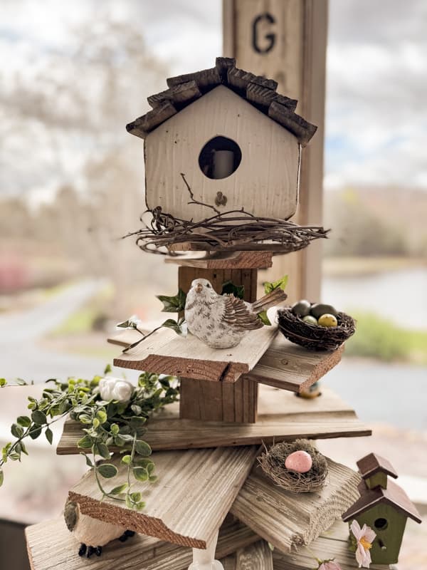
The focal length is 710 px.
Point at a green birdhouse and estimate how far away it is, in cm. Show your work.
Position in the image: (382, 509)
Edge pixels: (372, 453), (391, 563)
Size in the image = sqrt((391 - 372)^2 + (563 - 453)^2) = 112 px
Actual size: about 13.3 cm
Distance = focal length * actual size / size in the image = 710 * 13.3 / 112 = 84.3 cm
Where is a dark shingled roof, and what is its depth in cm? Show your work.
Position in the image: (233, 82)
Edge pixels: (150, 96), (297, 102)
Size in the image = sqrt((297 - 150)^2 + (102 - 96)^2) = 147 px
Actual size: about 16.6 cm
Distance = focal length * actual size / size in the image = 710 * 16.6 / 147 = 80.2 cm
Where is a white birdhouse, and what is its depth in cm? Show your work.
Position in the image: (222, 144)
Edge pixels: (128, 130), (299, 153)
Size in the image = sqrt((299 - 128)^2 + (153 - 130)^2) = 173 px
Actual size: about 20.1 cm
Distance = focal length * actual size / size in the image = 710 * 20.1 / 173 = 82.5 cm
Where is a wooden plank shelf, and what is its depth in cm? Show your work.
Position in the image: (267, 426)
Edge pixels: (60, 441), (355, 415)
Size in the image = sqrt((355 - 60)^2 + (441 - 415)^2) = 296 px
Actual size: about 37.3 cm
Distance = focal length * actual size / size in the image = 710 * 37.3 / 296 = 89.5 cm
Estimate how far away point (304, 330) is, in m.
0.846
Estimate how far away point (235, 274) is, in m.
0.871
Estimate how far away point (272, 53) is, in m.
1.057
